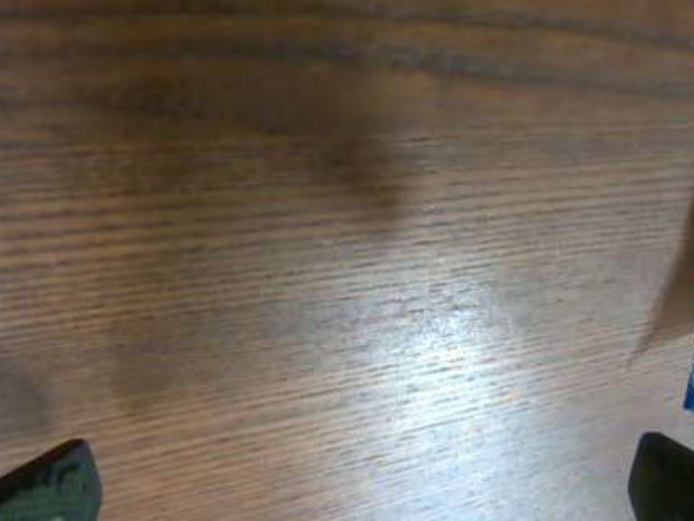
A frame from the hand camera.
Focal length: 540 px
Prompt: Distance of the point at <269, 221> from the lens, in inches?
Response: 4.0 in or so.

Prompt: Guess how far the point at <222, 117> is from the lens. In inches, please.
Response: It's roughly 3.7 in from the lens.

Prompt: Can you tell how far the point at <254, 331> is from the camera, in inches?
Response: Its depth is about 4.4 in.

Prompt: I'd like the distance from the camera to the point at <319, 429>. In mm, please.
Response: I'd estimate 126 mm.

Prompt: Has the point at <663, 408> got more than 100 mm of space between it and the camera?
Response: yes

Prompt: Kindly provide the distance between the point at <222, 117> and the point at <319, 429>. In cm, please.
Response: Estimated: 7.3 cm.

